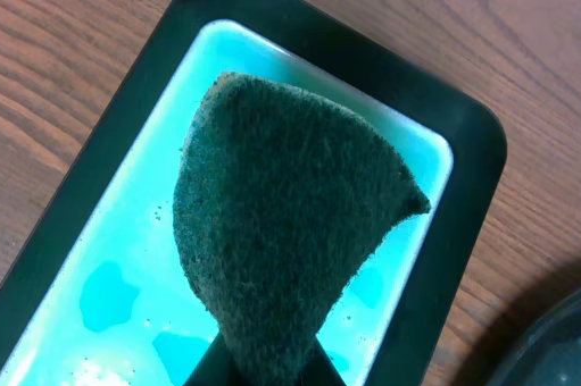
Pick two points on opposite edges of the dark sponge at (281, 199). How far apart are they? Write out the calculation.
Physical span ~ 4.9 cm
Edge pixels: (203, 302), (349, 110)
Apparent span = sqrt((349 - 203)**2 + (302 - 110)**2) = 241 px
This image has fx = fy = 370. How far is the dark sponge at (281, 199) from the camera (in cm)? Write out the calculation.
Distance = focal length * physical span / apparent span = 370 * 4.9 / 241 = 7.5 cm
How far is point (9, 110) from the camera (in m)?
0.196
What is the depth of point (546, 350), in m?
0.220
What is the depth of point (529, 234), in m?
0.235
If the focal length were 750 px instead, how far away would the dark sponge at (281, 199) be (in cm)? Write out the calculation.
Distance = focal length * physical span / apparent span = 750 * 4.9 / 241 = 15.2 cm
